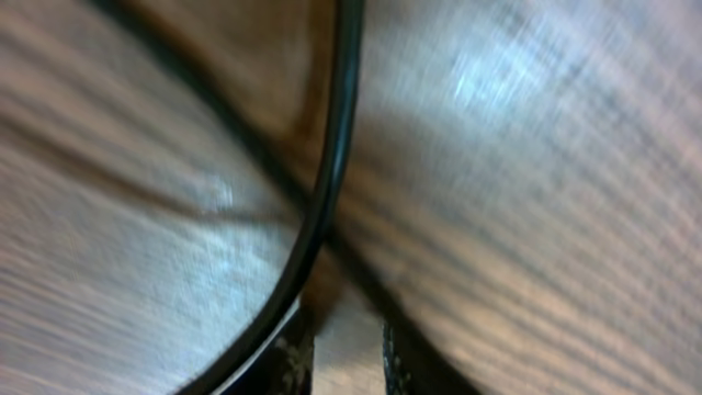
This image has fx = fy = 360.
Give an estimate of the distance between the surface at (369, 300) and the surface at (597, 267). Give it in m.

It comes to 0.059 m.

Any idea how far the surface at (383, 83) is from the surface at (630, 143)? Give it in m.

About 0.054 m, straight-line.

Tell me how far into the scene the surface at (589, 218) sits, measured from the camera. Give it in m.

Approximately 0.083 m.

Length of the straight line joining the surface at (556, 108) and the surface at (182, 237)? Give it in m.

Just about 0.086 m.

